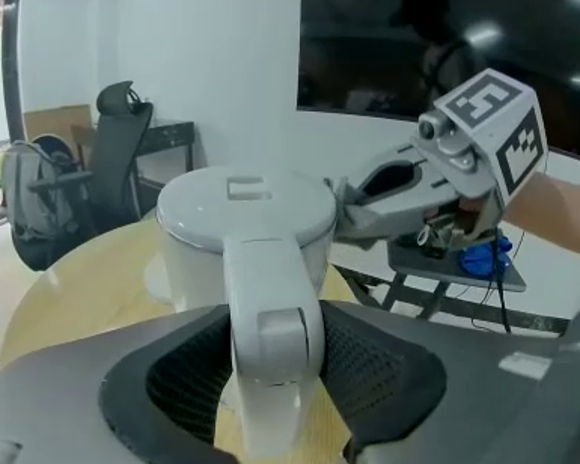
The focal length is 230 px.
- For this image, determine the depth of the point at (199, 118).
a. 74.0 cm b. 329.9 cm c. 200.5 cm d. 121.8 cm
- d.
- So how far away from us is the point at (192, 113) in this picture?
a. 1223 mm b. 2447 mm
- a.
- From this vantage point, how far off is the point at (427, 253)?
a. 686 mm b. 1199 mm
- a.
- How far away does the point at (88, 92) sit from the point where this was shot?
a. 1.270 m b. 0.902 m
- a.
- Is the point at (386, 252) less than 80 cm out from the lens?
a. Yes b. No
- b.
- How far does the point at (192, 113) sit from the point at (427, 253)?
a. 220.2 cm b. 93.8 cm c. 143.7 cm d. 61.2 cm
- c.
